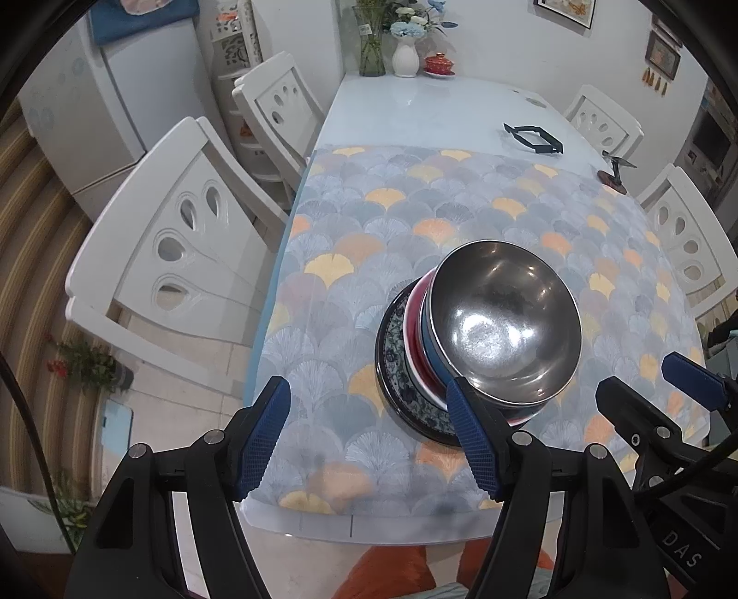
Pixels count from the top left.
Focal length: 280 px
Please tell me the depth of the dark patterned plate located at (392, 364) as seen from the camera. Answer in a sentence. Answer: It's 248 mm away.
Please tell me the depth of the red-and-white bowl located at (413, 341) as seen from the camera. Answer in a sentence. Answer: It's 190 mm away.
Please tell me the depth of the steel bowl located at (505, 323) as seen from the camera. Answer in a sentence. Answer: It's 196 mm away.
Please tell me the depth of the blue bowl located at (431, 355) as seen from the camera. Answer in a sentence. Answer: It's 162 mm away.
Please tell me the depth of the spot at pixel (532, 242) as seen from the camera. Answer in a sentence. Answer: It's 339 mm away.
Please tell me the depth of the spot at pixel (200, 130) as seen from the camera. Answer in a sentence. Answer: It's 319 mm away.
